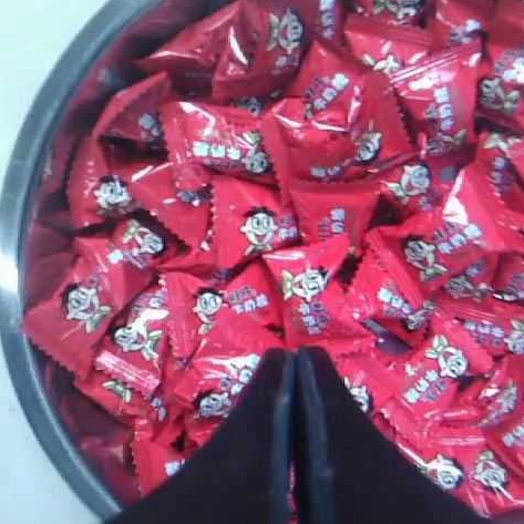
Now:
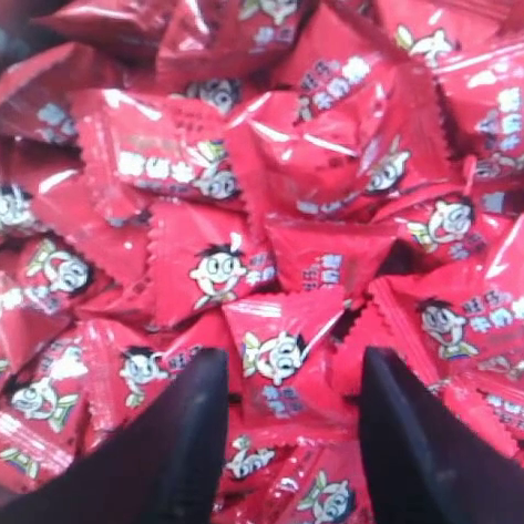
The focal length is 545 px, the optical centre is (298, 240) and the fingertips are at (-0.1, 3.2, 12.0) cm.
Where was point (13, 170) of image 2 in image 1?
[112, 168]
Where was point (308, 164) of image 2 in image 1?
[316, 139]
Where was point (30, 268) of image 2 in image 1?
[124, 237]
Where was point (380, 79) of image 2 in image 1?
[356, 83]
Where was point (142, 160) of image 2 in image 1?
[207, 145]
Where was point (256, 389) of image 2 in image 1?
[293, 307]
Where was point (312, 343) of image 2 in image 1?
[330, 272]
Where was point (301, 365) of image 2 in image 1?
[325, 287]
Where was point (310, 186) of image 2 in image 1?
[319, 156]
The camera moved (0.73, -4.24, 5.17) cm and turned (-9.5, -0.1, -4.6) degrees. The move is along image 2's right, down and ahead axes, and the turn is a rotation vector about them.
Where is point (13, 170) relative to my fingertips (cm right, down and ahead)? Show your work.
Match in image 1: (112, 168)
Lens distortion: small
Without the rotation = (112, 168) rotated by (9.5, 0.1, 4.6) degrees = (116, 58)
Shift in y = 58 - 170 = -112 px
Pixels from centre = 58 - 240 = -182 px
Depth = (focal length × move down - pixels from centre × move ahead) / shift = (545 × (-4.24) - (-182) × 5.17) / (-112) = (-2310.8 - (-940.94)) / (-112) = -1369.86 / (-112) = 12.2 cm
Right of the camera = (x - centre x) × depth / focal length = (13 - 298) × 12.2 / 545 = -6.4 cm
Down from the camera = (y - centre y) × depth / focal length = (170 - 240) × 12.2 / 545 = -1.6 cm
From the fingertips = (right, down, depth) - fingertips = (-6.4, -1.6, 12.2) - (-0.1, 3.2, 12.0) = (-6.3, -4.8, 0.2) cm
Would closing now pinch that exact spot? no
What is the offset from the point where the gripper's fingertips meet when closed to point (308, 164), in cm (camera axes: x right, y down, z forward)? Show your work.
Match in image 1: (316, 139)
Lens distortion: small
Without the rotation = (316, 139) rotated by (9.5, 0.1, 4.6) degrees = (330, 44)
Shift in y = 44 - 164 = -120 px
Pixels from centre = 44 - 240 = -196 px
Depth = (focal length × move down - pixels from centre × move ahead) / shift = (545 × (-4.24) - (-196) × 5.17) / (-120) = (-2310.8 - (-1013.32)) / (-120) = -1297.48 / (-120) = 10.8 cm
Right of the camera = (x - centre x) × depth / focal length = (308 - 298) × 10.8 / 545 = 0.2 cm
Down from the camera = (y - centre y) × depth / focal length = (164 - 240) × 10.8 / 545 = -1.5 cm
From the fingertips = (right, down, depth) - fingertips = (0.2, -1.5, 10.8) - (-0.1, 3.2, 12.0) = (0.3, -4.7, -1.2) cm
Would closing now pinch that exact spot? no
